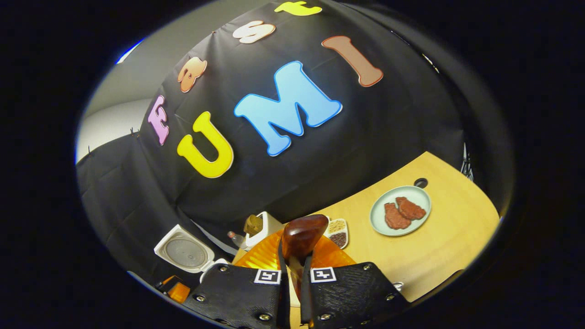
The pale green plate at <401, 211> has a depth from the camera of 33 centimeters.
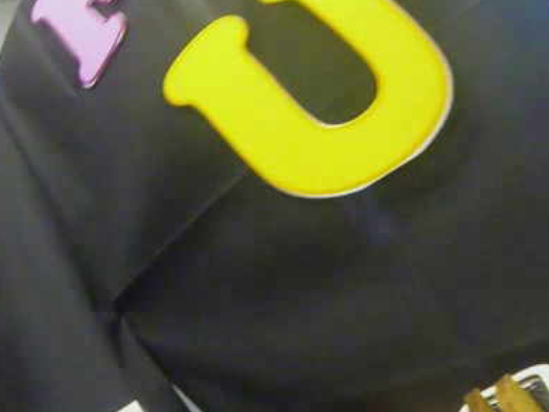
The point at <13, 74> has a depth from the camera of 80 centimeters.
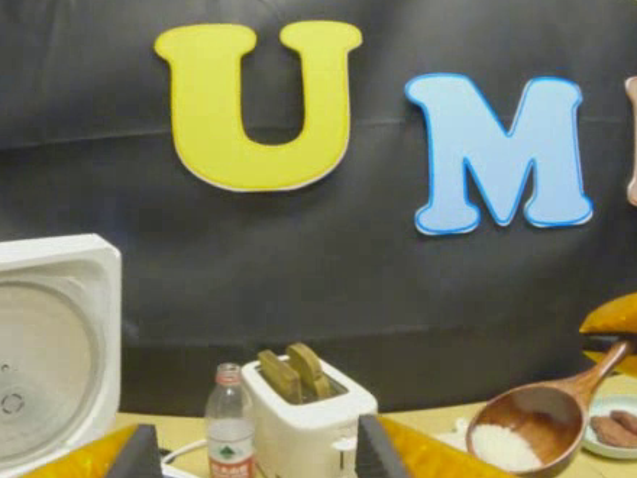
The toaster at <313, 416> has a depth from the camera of 54 centimeters.
